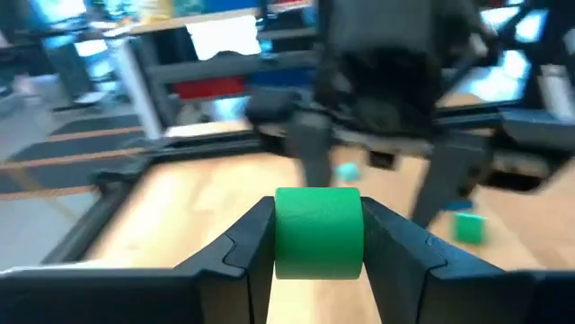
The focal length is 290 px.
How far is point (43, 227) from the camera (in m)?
1.803
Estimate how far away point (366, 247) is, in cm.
9.4
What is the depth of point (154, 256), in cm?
37.2
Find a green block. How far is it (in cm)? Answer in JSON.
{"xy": [470, 223], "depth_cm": 32.9}
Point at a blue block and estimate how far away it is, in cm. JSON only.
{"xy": [348, 172], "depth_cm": 45.8}
